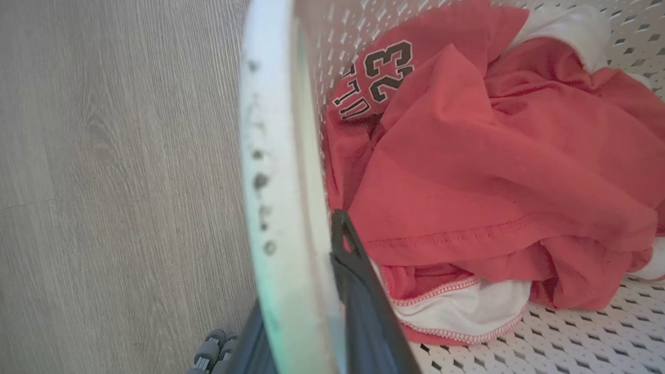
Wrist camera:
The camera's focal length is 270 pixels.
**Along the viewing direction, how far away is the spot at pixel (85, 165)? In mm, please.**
329 mm

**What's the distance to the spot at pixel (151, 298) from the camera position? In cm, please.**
34.4 cm

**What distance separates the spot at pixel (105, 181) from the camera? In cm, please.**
33.3 cm

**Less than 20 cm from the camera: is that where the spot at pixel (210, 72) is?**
No

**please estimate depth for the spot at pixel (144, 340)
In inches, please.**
13.6 in

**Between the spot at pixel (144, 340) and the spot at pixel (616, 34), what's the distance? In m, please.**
0.573 m

